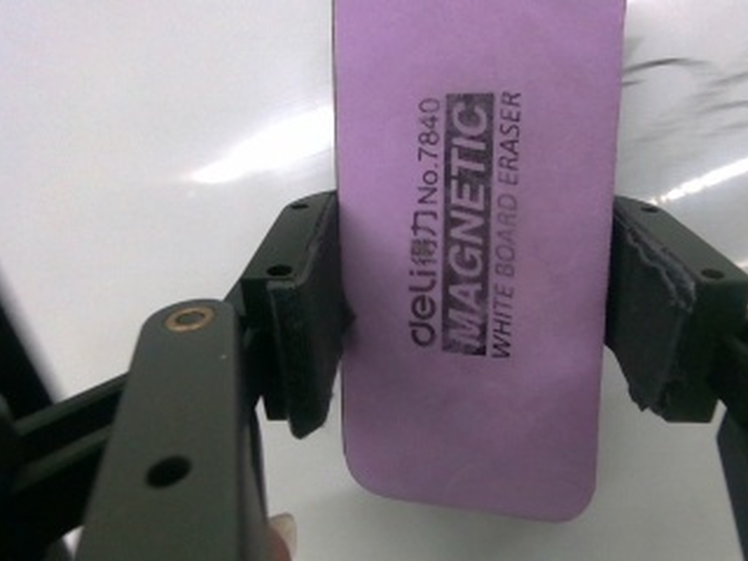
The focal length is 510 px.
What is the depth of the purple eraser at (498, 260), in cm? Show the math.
True size ≈ 5.2 cm
Edges: (344, 260), (606, 260)
Size in pixels = 606 - 344 = 262 px
Distance from the camera = focal length * true size / size in pixels = 510 * 5.2 / 262 = 10.1 cm
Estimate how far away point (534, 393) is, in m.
0.104
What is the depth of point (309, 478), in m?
0.192
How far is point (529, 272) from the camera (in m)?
0.099
